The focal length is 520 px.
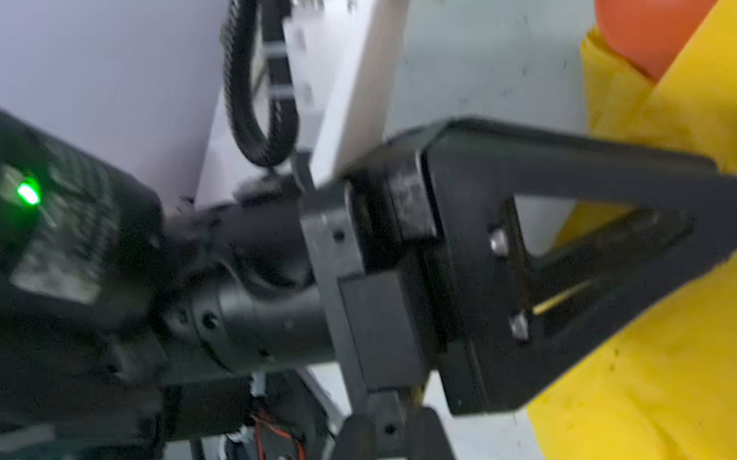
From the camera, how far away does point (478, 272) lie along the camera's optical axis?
0.13 metres

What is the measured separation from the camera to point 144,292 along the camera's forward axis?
0.497 feet

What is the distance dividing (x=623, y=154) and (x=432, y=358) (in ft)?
0.22

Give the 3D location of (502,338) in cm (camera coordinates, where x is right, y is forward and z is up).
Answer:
(3.3, 13.4, -2.4)

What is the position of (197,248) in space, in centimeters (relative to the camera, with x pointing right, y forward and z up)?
(-5.3, 16.6, -0.4)

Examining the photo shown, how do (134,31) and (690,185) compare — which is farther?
(134,31)

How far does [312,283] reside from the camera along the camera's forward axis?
6.06 inches

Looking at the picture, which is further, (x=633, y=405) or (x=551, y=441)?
(x=551, y=441)

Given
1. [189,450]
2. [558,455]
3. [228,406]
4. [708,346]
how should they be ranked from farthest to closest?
[189,450]
[228,406]
[558,455]
[708,346]

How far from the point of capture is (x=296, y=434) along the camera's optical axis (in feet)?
1.13

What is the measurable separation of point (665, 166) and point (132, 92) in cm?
58.3

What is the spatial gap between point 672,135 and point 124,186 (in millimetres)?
164

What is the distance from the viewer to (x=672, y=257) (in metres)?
0.13

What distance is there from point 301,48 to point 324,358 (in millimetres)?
87

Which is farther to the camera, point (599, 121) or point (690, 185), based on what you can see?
point (599, 121)

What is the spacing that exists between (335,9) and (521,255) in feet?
0.27

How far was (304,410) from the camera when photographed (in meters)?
0.34

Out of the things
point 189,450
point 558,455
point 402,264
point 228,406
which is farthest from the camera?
point 189,450

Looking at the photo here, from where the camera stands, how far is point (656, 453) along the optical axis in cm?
15.2

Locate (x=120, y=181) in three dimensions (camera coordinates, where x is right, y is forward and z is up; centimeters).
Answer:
(-7.0, 15.0, 1.4)

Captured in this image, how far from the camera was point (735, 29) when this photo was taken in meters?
0.14

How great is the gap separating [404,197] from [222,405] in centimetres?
28.6

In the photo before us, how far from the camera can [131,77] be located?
1.885ft
